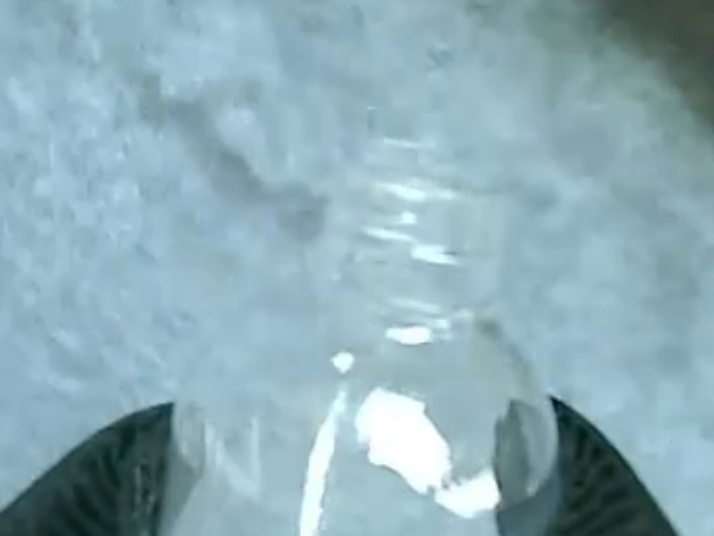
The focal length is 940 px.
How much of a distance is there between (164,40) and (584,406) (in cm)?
12.4

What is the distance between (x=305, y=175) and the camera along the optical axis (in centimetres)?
20.0

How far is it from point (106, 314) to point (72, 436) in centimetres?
3.3

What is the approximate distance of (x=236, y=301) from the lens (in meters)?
0.210

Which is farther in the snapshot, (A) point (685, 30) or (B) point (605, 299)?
(B) point (605, 299)

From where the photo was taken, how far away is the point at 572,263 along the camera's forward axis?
208 mm

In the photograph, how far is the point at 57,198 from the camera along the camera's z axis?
0.201m

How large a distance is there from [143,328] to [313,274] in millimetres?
41

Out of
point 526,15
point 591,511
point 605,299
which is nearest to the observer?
point 591,511

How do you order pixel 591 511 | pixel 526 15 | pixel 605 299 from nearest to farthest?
pixel 591 511
pixel 526 15
pixel 605 299

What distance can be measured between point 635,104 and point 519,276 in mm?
43

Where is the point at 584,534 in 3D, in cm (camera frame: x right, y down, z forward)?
(2.3, 2.7, 9.9)

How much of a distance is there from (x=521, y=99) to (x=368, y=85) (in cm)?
3.2

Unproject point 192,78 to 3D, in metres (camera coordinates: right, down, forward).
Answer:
(-0.034, -0.039, 0.192)

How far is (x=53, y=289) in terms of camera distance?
208 mm

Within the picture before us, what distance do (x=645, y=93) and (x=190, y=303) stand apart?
107 mm

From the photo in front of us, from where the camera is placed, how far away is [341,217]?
20.3 cm

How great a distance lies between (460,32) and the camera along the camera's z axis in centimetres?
19.0

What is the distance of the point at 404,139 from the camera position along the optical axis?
0.197m

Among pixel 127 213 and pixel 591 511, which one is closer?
pixel 591 511

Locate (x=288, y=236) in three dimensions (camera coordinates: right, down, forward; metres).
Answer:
(-0.015, -0.007, 0.205)

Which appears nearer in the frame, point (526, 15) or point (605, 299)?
point (526, 15)

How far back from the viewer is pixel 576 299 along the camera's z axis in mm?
211
